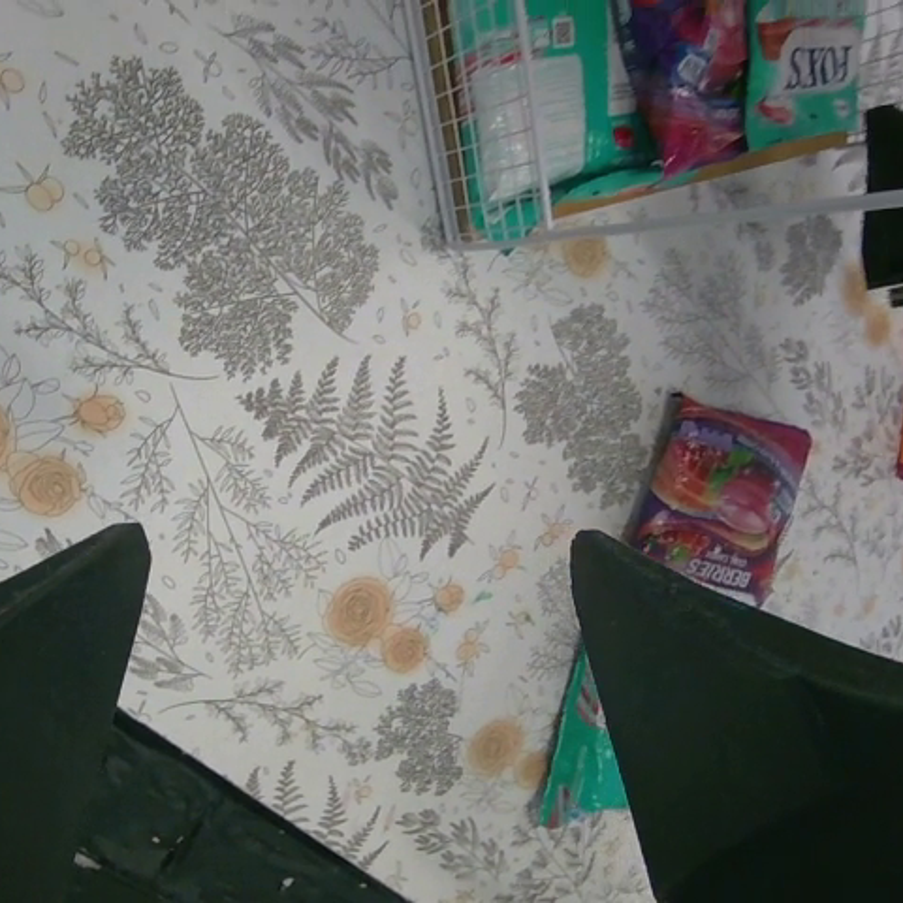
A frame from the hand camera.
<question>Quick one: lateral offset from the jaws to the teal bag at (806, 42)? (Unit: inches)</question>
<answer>For the teal bag at (806, 42): 9.2 in to the right.</answer>
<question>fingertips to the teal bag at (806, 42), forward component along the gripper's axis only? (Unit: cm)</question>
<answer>33.7 cm or so.</answer>
